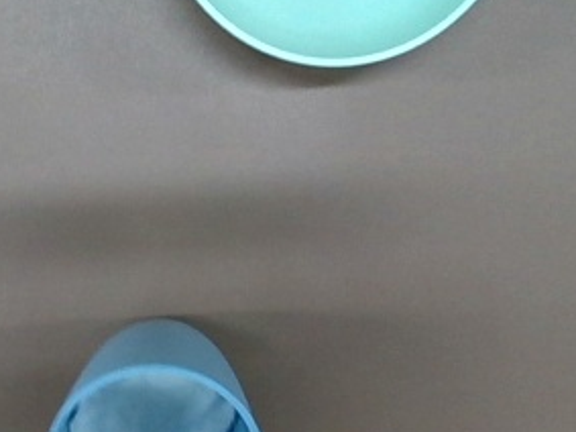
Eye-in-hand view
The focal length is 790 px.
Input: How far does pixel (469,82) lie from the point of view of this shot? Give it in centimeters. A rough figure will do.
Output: 37 cm
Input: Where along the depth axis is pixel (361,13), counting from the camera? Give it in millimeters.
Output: 336 mm
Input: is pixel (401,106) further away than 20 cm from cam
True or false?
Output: true
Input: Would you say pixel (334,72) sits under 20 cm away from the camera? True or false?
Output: false
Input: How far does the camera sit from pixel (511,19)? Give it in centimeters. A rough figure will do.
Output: 37 cm
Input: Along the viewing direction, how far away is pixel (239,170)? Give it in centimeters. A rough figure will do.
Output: 36 cm
